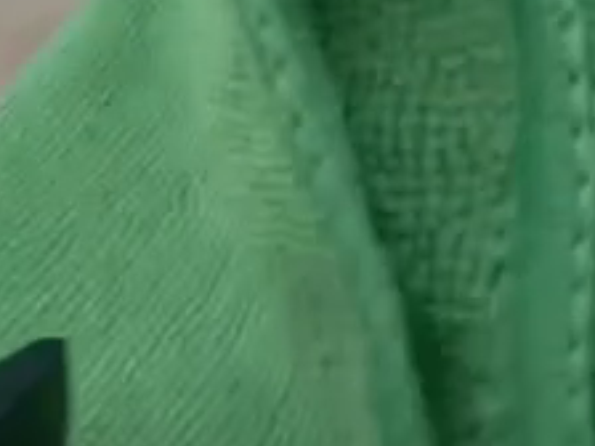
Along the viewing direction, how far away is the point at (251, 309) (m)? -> about 0.134 meters
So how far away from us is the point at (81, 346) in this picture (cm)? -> about 13.3 centimeters
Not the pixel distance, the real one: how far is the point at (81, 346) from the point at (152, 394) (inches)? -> about 0.6 inches
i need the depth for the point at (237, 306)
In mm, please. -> about 135 millimeters
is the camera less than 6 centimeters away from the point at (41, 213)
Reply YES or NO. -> NO
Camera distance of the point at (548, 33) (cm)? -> about 10.6 centimeters
